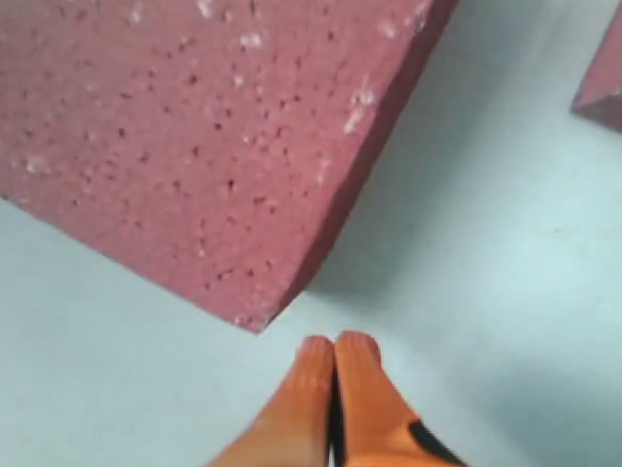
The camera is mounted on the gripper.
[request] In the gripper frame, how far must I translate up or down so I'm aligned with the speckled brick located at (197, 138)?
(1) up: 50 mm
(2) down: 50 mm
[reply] 1
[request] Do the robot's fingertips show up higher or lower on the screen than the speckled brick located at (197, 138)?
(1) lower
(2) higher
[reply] 1
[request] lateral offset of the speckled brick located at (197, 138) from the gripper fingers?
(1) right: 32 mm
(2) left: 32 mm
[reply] 2
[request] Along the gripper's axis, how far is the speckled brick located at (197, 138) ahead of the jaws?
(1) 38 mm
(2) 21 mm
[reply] 2
